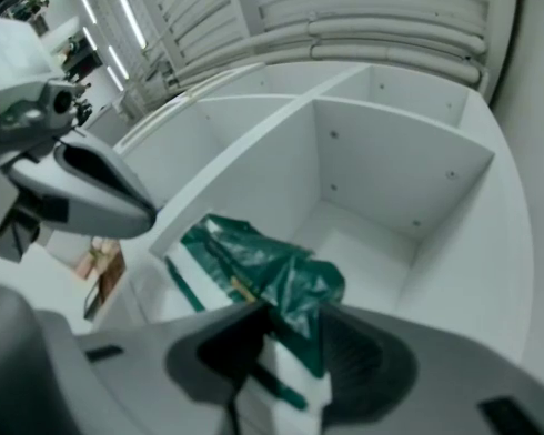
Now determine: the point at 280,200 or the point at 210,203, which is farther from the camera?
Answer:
The point at 280,200 is the more distant one.
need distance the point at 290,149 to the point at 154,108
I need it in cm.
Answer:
It's about 417.5 centimeters.
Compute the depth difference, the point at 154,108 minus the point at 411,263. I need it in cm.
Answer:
My estimate is 252.7 centimeters.
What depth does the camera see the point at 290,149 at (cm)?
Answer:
The camera is 23.6 centimeters from the point at 290,149.
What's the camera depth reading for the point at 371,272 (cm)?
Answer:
Looks like 28.4 centimeters.
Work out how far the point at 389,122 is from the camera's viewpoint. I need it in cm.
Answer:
17.1 centimeters.
